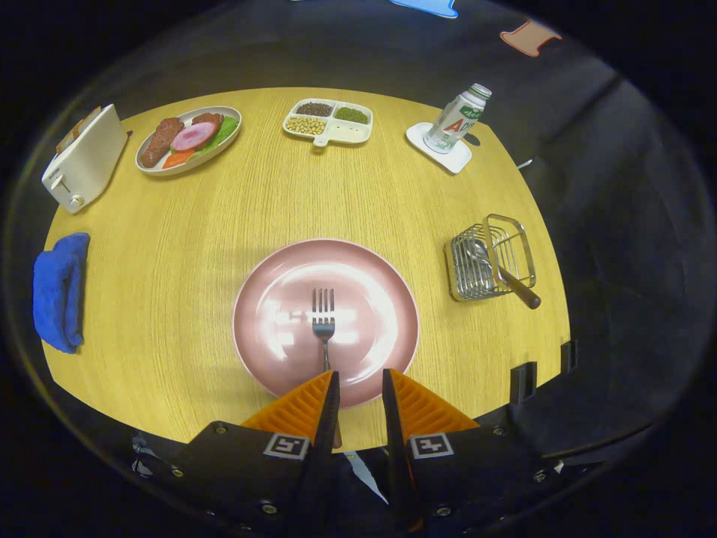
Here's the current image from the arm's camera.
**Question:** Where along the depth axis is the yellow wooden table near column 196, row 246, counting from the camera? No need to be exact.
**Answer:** The yellow wooden table near column 196, row 246 sits about 0.26 m away.

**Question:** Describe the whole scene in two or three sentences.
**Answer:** A two-fingered gripper with orange pads reaches over a light wood-patterned table, where a fork lies on a pink plate. Around it are a white toaster, a blue cloth, a dish of food, a divided white tray, a can-like container on a white coaster and a wire basket holding a utensil. The area beyond the table is mostly dark.

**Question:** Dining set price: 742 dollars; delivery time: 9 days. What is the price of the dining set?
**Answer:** The dining set costs 742 dollars.

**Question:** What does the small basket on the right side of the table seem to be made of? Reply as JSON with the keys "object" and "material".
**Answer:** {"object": "basket", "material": "metal wire"}

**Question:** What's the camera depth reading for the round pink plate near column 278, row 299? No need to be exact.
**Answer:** It's 0.26 m away.

